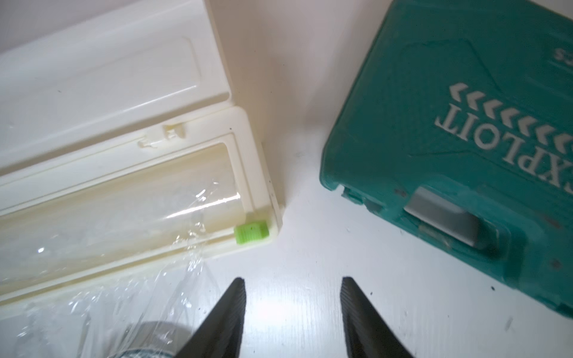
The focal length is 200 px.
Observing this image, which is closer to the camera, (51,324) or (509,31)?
(509,31)

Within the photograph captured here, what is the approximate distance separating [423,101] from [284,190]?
5.48 inches

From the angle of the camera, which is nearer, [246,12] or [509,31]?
[509,31]

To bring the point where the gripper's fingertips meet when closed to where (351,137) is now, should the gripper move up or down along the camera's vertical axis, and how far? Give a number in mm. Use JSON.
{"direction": "up", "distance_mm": 80}

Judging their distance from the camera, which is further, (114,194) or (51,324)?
(51,324)

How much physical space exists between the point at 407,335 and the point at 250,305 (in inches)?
6.53

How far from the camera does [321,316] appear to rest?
21.1 cm

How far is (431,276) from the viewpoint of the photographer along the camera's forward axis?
0.678ft

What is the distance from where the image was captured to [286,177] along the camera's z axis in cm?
21.1

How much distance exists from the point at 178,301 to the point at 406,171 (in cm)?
25.5

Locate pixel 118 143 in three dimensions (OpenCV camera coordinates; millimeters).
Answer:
(-115, -21, 135)

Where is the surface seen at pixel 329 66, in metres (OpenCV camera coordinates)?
(0.043, -0.107, 0.208)

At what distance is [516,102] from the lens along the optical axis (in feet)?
0.495

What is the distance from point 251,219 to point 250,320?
0.436 feet

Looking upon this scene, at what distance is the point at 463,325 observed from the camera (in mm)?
206

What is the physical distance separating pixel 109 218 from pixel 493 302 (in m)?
0.354

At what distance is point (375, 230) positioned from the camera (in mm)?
208

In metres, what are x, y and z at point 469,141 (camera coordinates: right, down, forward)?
(0.138, -0.025, 0.153)

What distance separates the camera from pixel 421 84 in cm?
15.5

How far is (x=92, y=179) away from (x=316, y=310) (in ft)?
0.732

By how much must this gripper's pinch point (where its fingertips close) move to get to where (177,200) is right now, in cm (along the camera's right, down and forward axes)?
(-8.1, -3.5, 4.9)

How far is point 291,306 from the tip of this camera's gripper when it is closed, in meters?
0.141

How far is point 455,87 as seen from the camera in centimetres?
15.4

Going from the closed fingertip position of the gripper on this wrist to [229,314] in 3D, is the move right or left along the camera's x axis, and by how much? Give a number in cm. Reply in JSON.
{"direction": "left", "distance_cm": 2.2}

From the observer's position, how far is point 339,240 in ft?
0.689
